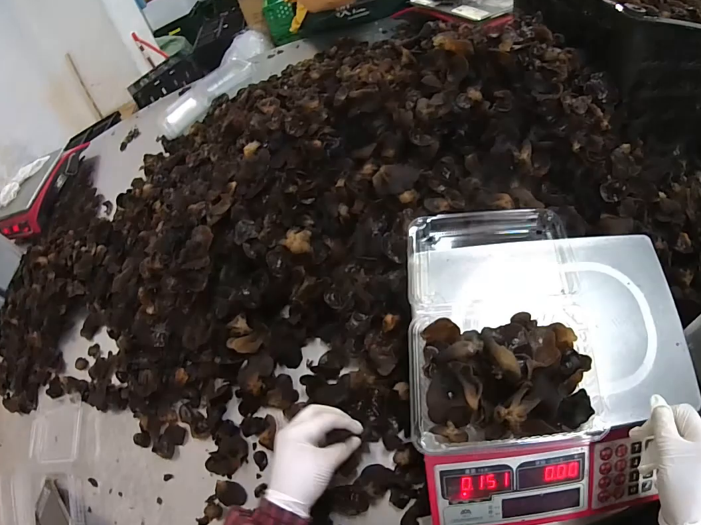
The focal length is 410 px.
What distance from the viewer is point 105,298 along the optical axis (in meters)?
0.690

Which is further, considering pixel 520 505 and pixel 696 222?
pixel 696 222

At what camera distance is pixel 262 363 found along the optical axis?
51.6 cm

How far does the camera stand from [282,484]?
35.0 centimetres

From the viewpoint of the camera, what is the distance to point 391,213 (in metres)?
0.555

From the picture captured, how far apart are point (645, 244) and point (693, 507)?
0.313 m

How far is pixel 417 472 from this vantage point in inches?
15.94

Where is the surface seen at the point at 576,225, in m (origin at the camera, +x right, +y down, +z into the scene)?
(0.290, -0.057, 0.474)

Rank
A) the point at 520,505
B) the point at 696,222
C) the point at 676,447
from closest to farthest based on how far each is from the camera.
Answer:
the point at 676,447
the point at 520,505
the point at 696,222

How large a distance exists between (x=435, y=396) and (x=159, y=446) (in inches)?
16.98

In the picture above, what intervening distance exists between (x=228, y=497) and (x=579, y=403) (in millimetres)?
442

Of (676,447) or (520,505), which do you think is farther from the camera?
(520,505)

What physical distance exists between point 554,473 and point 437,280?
0.238 m

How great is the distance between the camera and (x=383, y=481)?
16.10 inches

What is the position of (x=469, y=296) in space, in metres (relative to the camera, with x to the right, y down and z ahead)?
(0.122, 0.034, 0.408)

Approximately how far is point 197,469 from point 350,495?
0.758ft

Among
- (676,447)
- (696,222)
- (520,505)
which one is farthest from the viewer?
(696,222)

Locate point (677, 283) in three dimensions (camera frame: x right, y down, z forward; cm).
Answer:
(44.8, 1.0, 43.3)

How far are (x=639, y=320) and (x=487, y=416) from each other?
208mm

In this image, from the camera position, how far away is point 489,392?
0.331 metres

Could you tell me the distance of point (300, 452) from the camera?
360 mm

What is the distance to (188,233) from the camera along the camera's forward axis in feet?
1.882
